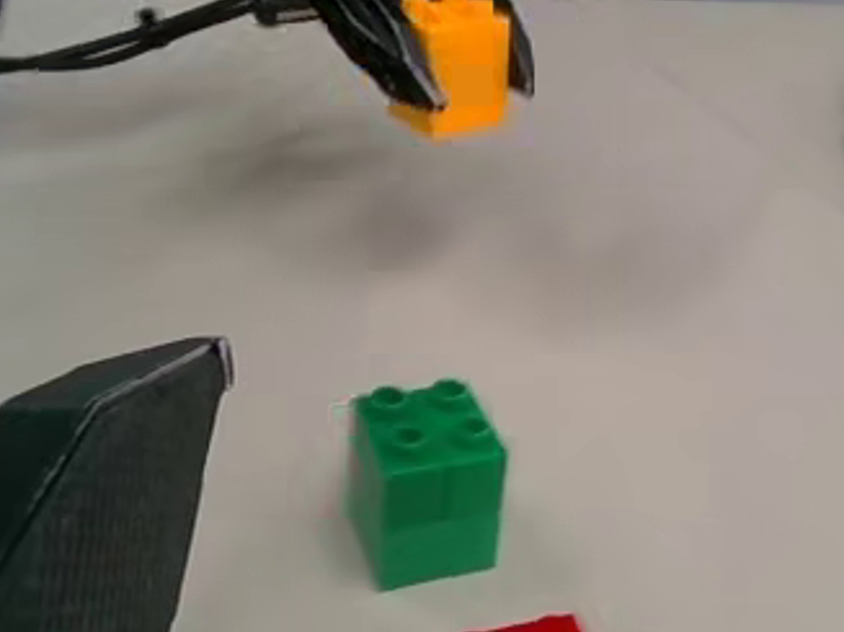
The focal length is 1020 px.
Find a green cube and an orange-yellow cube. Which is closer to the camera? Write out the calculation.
Green cube: at (427, 455), depth ≈ 23.4 cm
Orange-yellow cube: at (463, 29), depth ≈ 33.6 cm
Comparison: 23.4 < 33.6
Closer: green cube
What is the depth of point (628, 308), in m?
0.38
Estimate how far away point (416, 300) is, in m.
0.36
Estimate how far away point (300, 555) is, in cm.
25.1
